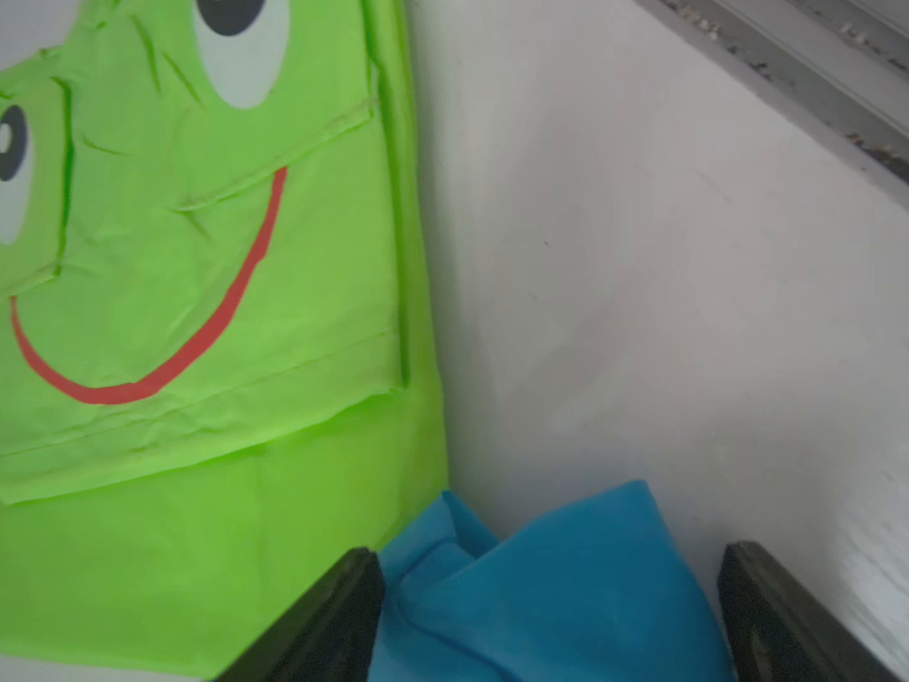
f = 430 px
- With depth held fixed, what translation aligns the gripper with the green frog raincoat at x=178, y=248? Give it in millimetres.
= left by 112; up by 42
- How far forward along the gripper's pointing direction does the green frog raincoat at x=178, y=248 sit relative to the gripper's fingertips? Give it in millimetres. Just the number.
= 71
